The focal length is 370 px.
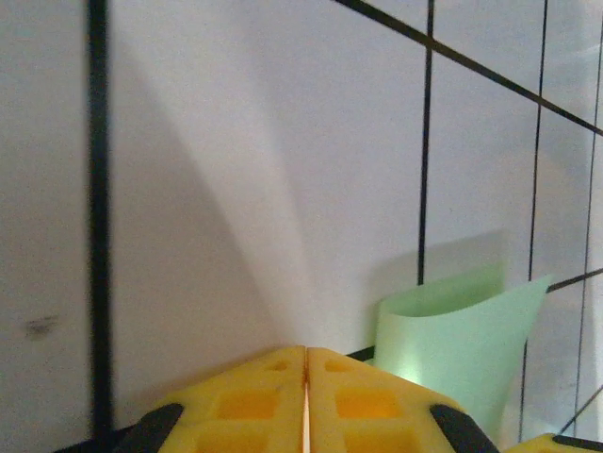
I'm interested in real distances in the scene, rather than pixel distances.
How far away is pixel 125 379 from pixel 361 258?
0.067 metres

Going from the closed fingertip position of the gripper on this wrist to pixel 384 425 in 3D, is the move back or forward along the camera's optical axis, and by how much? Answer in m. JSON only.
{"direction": "back", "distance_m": 0.035}

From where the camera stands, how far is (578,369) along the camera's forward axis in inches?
10.23

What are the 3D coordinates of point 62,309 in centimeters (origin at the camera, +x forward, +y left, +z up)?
(6.2, 4.0, -1.4)

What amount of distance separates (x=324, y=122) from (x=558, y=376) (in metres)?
0.237

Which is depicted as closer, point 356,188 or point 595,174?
point 356,188

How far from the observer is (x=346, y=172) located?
0.103 meters

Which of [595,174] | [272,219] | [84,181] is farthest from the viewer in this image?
[595,174]

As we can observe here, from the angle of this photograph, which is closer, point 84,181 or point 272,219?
point 84,181

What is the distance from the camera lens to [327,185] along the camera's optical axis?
0.099 meters

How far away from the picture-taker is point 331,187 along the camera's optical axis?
100 millimetres

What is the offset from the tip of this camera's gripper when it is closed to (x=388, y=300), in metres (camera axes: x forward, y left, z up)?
(0.025, -0.027, 0.011)

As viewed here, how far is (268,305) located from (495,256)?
0.395 ft

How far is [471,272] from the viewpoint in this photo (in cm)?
15.1

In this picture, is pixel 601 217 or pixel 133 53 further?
pixel 601 217

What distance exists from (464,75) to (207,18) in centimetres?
10.4

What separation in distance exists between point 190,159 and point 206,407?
0.152ft

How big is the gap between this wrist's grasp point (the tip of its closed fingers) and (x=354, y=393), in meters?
0.025

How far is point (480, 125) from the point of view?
14.9cm

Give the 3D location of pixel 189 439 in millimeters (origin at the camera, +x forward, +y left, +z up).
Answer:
(55, 16, -31)

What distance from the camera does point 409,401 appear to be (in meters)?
0.065

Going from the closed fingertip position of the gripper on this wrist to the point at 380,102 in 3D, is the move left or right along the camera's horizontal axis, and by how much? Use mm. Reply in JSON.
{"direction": "right", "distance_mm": 22}

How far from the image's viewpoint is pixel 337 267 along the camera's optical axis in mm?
103

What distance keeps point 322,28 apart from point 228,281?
0.222ft

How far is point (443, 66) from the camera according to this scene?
130mm

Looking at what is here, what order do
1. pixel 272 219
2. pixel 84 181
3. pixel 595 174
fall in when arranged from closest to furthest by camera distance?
pixel 84 181 → pixel 272 219 → pixel 595 174

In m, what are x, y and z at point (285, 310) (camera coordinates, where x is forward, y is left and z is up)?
(0.093, 0.003, -0.020)
